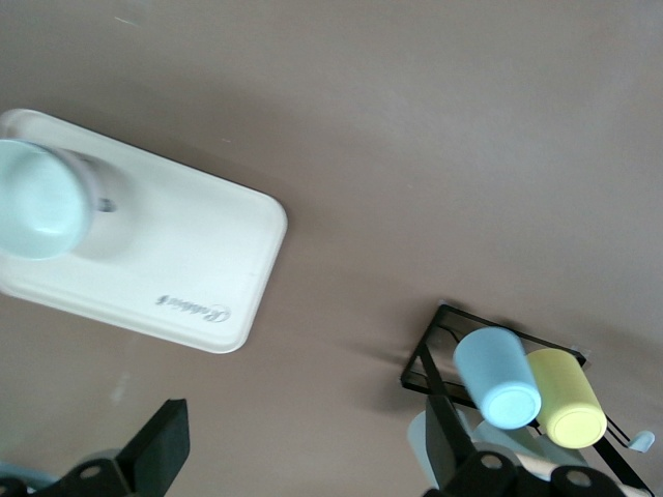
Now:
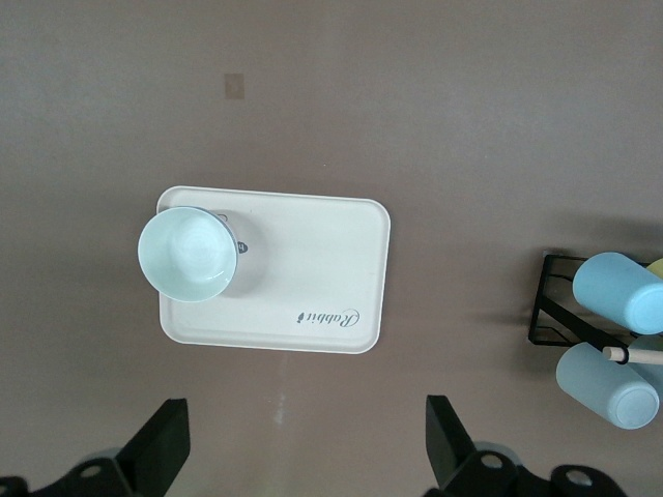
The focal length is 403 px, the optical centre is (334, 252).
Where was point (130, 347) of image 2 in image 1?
out of view
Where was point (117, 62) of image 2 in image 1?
out of view
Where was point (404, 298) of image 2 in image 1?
[282, 309]
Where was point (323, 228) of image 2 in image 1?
[209, 211]
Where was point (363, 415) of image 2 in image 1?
[210, 413]
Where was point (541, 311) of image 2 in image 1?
[418, 358]
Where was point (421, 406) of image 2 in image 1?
[272, 415]
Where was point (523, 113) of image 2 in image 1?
[463, 151]
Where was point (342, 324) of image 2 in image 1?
[207, 318]
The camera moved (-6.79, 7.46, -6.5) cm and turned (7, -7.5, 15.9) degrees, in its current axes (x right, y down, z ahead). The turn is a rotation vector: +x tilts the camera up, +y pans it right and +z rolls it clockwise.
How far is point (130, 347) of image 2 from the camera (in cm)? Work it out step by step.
In image 1: out of view, so can't triangulate
Depth ≈ 57.4 cm
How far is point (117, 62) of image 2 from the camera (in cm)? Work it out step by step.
In image 1: out of view, so can't triangulate
Depth ≈ 48.9 cm
